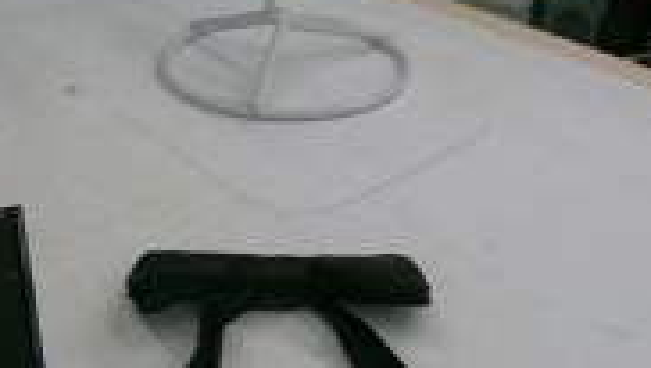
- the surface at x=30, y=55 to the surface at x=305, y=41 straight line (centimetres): 15.8
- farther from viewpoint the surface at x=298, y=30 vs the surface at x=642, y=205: surface at x=298, y=30
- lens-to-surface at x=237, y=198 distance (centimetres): 31.9
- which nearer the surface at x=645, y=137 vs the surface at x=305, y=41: surface at x=645, y=137
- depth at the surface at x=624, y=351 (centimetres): 25.1
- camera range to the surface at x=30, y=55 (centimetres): 43.3
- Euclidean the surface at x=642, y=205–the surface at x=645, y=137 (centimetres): 6.5
